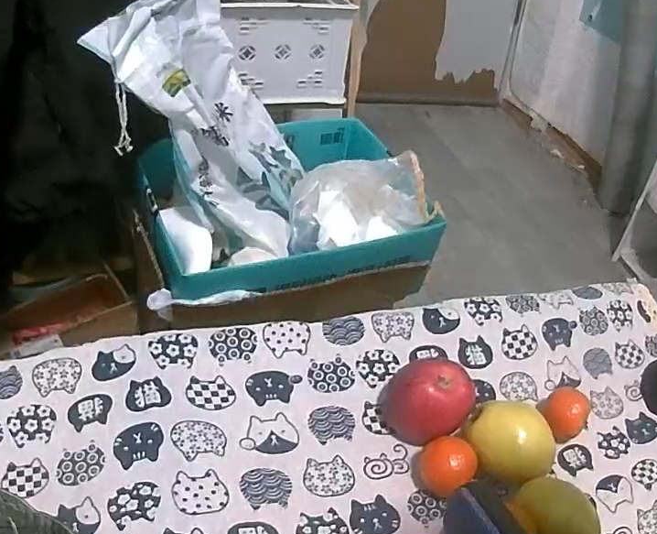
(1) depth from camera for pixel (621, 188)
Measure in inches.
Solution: 59.3 inches
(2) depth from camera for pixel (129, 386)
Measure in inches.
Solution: 16.3 inches
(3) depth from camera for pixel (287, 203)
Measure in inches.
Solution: 26.8 inches
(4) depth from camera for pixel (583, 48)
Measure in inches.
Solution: 64.4 inches
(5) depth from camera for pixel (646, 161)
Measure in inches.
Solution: 56.2 inches
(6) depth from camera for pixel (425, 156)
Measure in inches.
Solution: 63.0 inches
